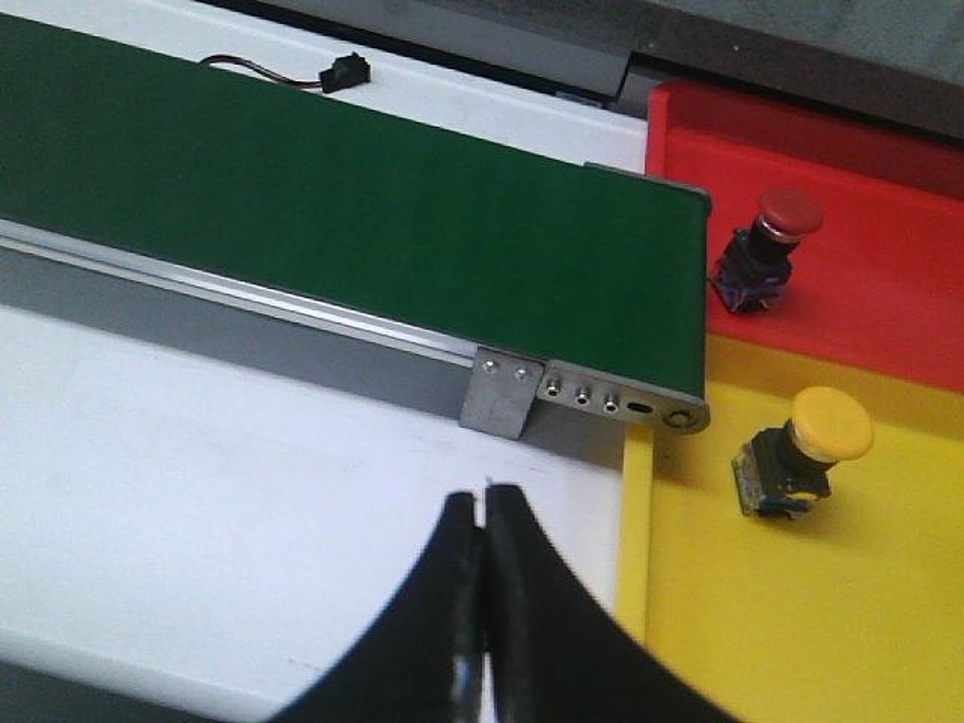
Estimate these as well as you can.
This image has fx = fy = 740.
Which is farther from the fingertips of the gripper in this image, the red button near (788, 210) or the yellow button near (832, 422)?
Answer: the red button
Which way along the image's horizontal axis does the red button near (788, 210) need to go to meet the green conveyor? Reply with left or right.
Answer: left
Given the fingertips' 0.4 m straight-line range, does the yellow tray near (824, 616) lie out of range?
Answer: no
As seen in this image, should the gripper go down or up to line up with the green conveyor?
Answer: up
